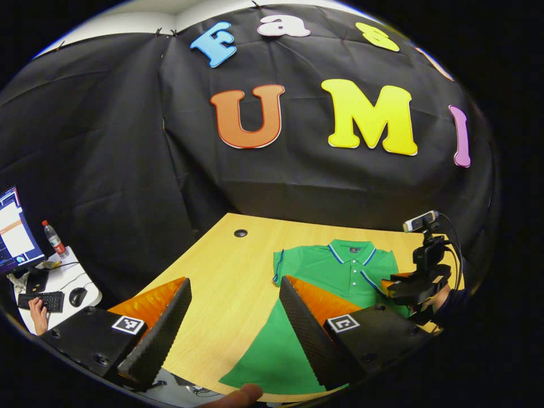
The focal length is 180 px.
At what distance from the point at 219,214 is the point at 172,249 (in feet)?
1.057

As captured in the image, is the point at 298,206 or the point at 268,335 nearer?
the point at 268,335

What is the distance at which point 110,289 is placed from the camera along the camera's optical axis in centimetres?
50.2

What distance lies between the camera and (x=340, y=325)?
0.219 ft

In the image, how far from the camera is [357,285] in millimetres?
420

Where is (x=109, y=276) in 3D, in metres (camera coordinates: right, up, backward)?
(-0.714, -0.378, -0.505)

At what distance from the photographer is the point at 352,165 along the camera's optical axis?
0.593 m

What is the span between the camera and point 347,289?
413 millimetres

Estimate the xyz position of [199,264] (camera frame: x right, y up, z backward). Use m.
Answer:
(-0.221, -0.216, -0.504)

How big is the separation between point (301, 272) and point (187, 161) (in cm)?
68.1

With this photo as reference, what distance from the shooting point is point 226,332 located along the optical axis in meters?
0.288

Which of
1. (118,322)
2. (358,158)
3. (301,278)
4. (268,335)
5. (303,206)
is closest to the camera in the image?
(118,322)

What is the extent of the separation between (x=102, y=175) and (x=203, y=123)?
47.2 centimetres

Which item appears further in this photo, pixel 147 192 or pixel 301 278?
pixel 147 192

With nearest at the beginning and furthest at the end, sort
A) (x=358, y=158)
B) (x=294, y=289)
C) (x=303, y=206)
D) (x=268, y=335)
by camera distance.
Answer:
(x=294, y=289)
(x=268, y=335)
(x=358, y=158)
(x=303, y=206)

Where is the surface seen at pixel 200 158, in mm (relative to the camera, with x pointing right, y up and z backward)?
(-295, 219, -698)

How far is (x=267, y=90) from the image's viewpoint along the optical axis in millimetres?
564

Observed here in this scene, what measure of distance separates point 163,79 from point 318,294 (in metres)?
0.934

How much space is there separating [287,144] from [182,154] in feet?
1.482

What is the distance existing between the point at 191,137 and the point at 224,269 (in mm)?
592

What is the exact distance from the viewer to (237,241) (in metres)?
0.635

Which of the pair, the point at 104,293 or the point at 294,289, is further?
the point at 104,293

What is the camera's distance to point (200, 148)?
680 millimetres
